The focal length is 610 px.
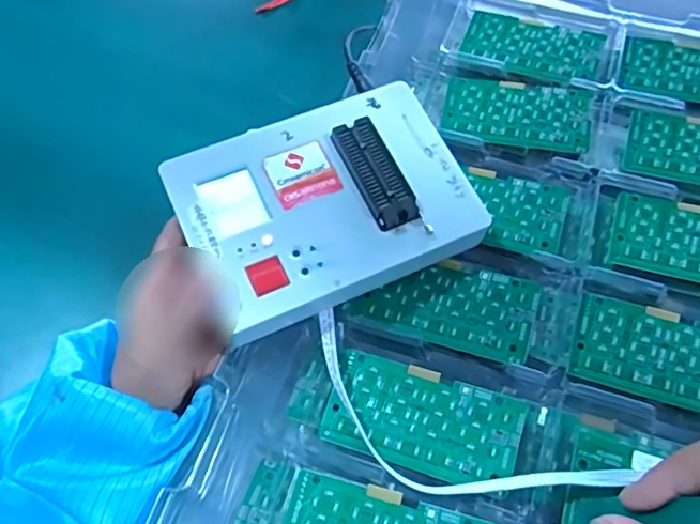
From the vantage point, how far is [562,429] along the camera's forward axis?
0.31 m

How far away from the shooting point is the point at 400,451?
0.960ft

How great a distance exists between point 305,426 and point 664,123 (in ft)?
0.97

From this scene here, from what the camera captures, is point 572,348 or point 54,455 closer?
point 54,455

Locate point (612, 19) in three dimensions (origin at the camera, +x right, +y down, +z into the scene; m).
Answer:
(0.188, -0.174, 0.435)

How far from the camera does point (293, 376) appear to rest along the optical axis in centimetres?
32.0

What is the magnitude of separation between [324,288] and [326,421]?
6.7 cm

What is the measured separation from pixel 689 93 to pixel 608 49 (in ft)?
0.20

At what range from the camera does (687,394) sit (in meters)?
0.30

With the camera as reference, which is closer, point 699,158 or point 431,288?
point 431,288

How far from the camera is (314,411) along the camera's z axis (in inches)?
12.15

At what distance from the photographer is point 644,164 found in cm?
38.0

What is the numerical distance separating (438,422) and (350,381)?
0.05 meters

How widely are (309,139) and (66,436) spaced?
194 millimetres

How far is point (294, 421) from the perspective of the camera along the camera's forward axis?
30.8 cm

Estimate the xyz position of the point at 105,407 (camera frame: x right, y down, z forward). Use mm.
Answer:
(-114, 68, 283)

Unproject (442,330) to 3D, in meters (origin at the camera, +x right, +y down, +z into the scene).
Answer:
(0.049, 0.037, 0.324)

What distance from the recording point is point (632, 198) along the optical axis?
0.36 meters

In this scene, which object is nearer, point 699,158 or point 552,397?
point 552,397

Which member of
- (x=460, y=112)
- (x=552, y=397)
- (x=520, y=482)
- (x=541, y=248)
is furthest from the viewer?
(x=460, y=112)

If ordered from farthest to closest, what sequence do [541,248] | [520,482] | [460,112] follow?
[460,112] → [541,248] → [520,482]

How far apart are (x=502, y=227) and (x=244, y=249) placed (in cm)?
15.1

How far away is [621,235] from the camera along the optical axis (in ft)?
1.16
